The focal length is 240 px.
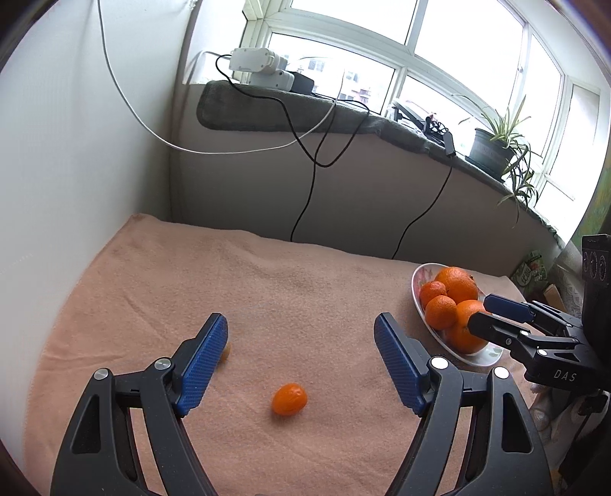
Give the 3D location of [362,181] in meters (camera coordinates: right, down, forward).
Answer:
(0.113, -0.135, 0.411)

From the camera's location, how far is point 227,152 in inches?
14.55

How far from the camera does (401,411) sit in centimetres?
16.8

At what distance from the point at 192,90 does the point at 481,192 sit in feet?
2.168

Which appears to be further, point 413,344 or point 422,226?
point 422,226

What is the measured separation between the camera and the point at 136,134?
230 millimetres

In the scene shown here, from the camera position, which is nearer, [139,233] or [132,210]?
[139,233]

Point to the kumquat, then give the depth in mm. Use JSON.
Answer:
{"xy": [288, 399], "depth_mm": 149}

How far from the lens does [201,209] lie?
0.435m

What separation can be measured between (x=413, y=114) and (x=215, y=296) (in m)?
0.740

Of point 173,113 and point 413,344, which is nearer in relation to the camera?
point 413,344

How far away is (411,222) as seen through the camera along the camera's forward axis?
0.462 metres

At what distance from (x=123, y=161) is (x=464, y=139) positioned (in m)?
1.582

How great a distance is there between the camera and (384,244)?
19.91 inches

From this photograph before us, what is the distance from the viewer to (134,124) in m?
0.218

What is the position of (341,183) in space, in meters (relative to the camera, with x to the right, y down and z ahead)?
(0.073, -0.128, 0.412)

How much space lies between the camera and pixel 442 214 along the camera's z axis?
472mm

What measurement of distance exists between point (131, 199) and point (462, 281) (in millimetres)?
469
